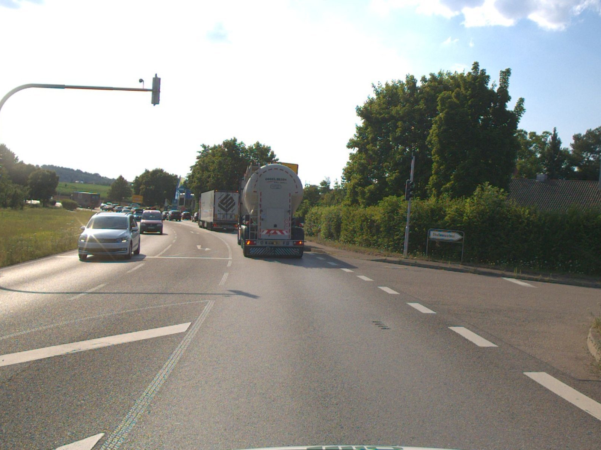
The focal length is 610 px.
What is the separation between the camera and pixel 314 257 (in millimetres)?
26499

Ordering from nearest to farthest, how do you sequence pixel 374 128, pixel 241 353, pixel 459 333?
pixel 241 353 → pixel 459 333 → pixel 374 128

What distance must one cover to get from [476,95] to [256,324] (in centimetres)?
2512

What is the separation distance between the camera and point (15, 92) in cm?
1984

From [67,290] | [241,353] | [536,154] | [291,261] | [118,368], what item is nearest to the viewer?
[118,368]

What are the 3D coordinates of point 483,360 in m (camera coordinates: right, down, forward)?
(2.09, 1.48, 6.88)

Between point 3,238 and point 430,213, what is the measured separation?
718 inches

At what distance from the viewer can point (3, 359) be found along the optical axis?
6.77 metres

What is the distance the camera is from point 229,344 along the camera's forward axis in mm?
7705

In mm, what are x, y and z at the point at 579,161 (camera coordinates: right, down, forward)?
(32459, -7037, 69434)

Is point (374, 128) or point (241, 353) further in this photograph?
point (374, 128)

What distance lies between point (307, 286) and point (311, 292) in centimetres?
140

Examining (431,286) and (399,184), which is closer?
(431,286)

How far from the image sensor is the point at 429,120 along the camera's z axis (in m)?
35.9

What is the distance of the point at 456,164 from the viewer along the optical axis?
31.2 metres

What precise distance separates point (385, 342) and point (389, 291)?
20.0 feet

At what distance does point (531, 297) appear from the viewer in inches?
590

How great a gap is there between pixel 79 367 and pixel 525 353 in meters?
5.05

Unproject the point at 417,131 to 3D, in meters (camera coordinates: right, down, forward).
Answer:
(7.07, -5.37, 36.24)

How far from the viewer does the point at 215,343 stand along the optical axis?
25.3 feet

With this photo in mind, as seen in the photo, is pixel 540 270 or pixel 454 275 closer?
pixel 454 275

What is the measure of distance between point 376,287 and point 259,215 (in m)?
10.8

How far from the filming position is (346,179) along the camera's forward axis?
4235cm
